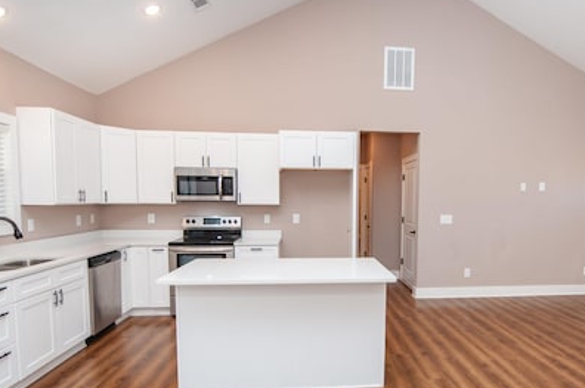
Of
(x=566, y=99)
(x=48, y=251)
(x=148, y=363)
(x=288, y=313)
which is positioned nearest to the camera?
(x=288, y=313)

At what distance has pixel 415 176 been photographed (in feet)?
18.4

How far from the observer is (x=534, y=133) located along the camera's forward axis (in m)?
5.28

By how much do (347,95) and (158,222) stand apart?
127 inches

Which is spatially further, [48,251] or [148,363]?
[48,251]

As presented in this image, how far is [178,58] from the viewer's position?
18.1ft

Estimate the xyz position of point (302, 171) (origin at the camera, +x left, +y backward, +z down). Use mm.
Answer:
(-193, -5507, -305)

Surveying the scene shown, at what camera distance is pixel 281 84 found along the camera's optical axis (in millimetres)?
5454

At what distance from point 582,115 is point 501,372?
4528mm

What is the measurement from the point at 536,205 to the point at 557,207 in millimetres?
344

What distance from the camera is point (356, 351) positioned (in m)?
2.82

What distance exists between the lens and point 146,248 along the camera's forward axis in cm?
487

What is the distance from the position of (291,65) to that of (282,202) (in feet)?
6.37

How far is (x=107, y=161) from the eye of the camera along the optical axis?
5.05 meters

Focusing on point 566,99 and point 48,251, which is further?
point 566,99

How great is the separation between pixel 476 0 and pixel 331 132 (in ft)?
9.44

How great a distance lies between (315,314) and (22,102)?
361cm

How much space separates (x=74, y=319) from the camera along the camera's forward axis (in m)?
3.75

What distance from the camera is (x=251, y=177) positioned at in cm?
511

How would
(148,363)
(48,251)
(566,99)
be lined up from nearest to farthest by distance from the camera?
(148,363), (48,251), (566,99)

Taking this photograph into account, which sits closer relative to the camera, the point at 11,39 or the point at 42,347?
the point at 42,347

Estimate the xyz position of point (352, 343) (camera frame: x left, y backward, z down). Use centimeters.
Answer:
(-49, -283, 120)

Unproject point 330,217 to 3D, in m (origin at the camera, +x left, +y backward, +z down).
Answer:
(-0.61, -5.49, 0.37)
